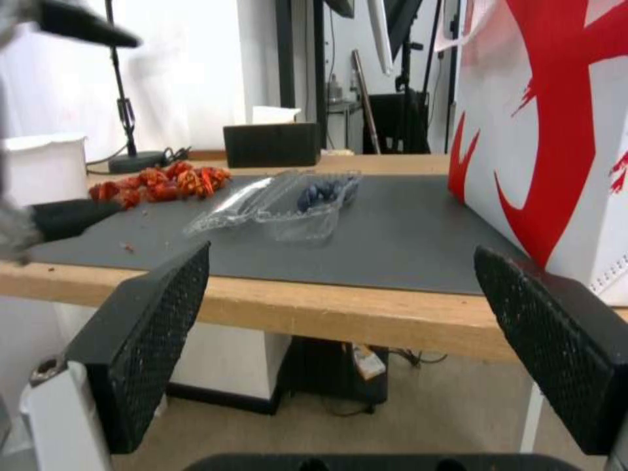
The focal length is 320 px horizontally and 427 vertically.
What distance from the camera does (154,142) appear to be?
3.319 ft

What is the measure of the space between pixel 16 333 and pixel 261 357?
0.92 metres

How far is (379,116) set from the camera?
8.629 feet

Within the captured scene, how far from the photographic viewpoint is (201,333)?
120.1 cm

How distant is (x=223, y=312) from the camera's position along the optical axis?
0.28 meters

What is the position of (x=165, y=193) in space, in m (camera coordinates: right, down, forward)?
(-0.256, -0.056, 0.542)

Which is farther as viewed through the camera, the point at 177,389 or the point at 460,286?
the point at 177,389

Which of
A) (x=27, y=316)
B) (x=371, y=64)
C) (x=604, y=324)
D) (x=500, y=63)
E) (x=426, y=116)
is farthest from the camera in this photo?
(x=371, y=64)

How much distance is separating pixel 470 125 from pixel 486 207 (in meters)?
0.08

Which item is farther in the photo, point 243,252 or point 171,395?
point 171,395

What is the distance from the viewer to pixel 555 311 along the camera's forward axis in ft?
0.27

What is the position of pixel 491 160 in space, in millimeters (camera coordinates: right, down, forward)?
(195, -64, 347)

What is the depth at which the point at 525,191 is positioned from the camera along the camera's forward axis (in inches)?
11.59

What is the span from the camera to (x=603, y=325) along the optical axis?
7.6cm

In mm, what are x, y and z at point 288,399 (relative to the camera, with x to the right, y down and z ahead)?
(-105, 483, 1260)

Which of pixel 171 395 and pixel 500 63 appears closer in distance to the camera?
pixel 500 63

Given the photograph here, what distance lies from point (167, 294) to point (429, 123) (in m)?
2.72

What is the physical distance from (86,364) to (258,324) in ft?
0.71

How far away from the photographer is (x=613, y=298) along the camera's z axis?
0.777 feet

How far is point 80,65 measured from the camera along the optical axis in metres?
1.00

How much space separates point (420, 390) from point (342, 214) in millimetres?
1027

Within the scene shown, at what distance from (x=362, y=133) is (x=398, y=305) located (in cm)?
252.0

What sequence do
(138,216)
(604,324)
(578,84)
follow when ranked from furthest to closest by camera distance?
(138,216), (578,84), (604,324)
